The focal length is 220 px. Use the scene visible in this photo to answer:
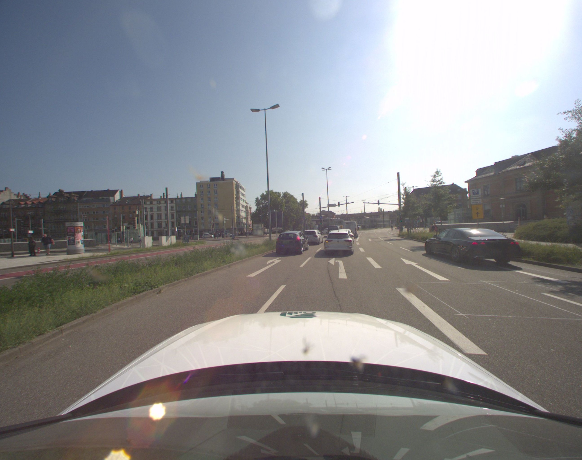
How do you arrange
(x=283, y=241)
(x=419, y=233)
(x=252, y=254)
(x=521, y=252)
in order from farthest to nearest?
(x=419, y=233)
(x=283, y=241)
(x=252, y=254)
(x=521, y=252)

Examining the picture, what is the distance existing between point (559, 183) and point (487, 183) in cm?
5064

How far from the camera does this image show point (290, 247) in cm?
1299

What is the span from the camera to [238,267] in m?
9.11

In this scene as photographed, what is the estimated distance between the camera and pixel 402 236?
31919 millimetres

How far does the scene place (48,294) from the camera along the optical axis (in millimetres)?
3918

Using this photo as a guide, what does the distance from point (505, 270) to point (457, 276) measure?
7.49ft

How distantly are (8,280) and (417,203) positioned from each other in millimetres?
35127

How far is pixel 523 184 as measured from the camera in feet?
28.6

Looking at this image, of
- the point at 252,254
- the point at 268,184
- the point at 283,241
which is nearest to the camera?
the point at 252,254

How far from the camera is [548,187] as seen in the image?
8.21 meters

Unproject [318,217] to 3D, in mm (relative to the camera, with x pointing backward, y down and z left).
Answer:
(-39834, -2064, -4344)

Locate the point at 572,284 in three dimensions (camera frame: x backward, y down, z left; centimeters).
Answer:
(-550, 139, -701)

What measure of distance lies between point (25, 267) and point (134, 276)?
13.6 meters

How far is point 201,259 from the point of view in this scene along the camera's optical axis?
8.55 meters

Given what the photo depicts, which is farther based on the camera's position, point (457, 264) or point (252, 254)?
point (252, 254)

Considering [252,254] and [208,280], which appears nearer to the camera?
[208,280]

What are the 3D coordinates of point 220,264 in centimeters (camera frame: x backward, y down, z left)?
(-887, 143, 304)

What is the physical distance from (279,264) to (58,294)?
22.1ft

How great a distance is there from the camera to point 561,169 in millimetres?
7344

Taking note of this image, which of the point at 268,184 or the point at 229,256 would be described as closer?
the point at 229,256

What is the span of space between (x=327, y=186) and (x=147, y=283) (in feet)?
146

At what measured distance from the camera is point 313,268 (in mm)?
8421
